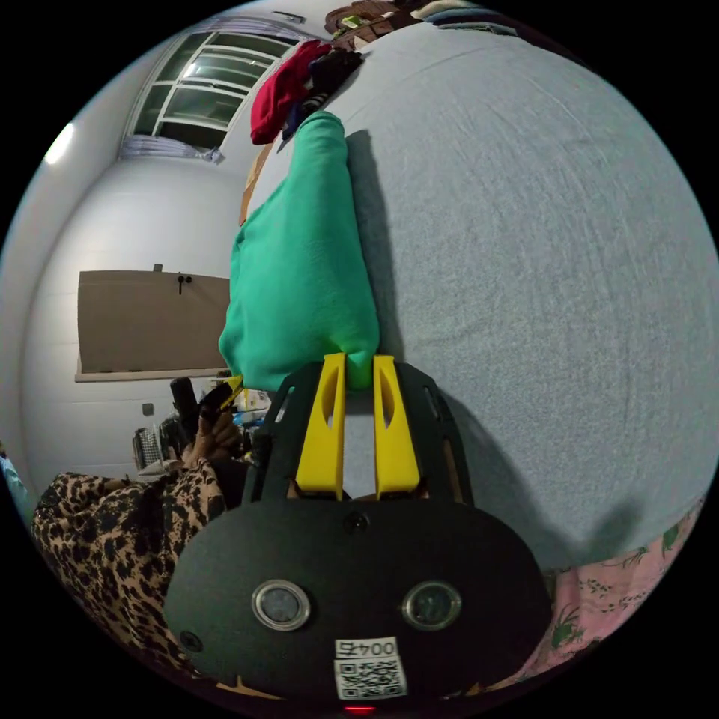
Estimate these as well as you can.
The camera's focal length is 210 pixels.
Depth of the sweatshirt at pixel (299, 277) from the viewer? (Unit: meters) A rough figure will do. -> 0.17 meters
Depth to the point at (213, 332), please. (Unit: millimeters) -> 1643 millimeters
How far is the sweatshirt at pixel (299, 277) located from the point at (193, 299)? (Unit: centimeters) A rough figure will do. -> 193 centimeters
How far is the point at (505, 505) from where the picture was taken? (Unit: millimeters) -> 110 millimeters
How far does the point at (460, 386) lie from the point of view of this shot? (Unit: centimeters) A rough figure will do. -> 14 centimeters
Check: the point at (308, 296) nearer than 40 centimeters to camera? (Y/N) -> Y
